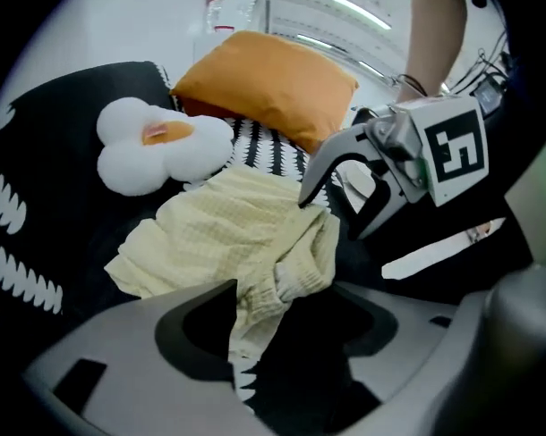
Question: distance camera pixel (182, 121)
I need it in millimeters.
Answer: 255

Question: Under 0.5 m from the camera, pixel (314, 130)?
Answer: yes

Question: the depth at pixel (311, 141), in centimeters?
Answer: 32.8

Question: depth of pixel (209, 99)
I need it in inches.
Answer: 11.5

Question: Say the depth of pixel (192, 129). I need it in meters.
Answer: 0.255

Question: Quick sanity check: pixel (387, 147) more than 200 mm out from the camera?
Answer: no

